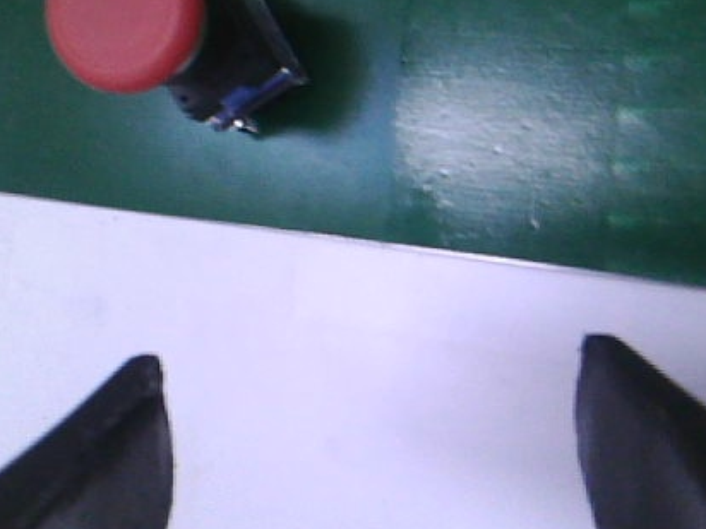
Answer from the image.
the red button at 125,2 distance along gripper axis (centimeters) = 10.0
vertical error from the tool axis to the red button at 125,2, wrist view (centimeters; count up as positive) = +4.1
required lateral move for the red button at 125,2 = left
